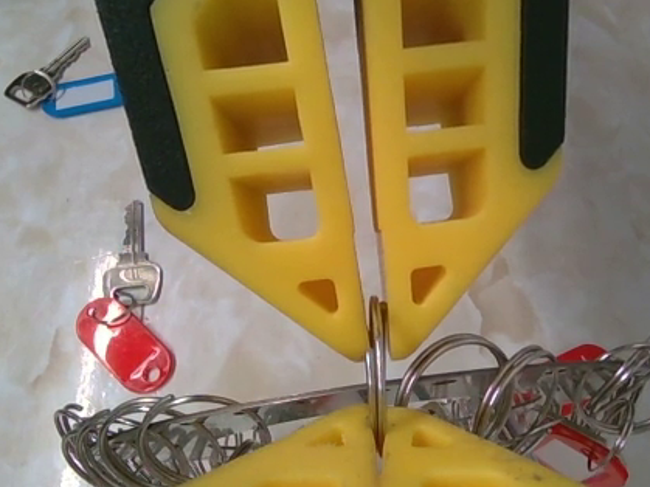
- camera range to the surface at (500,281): 269 millimeters.
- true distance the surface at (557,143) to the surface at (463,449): 42 millimeters.
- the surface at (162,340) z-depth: 269 millimeters.
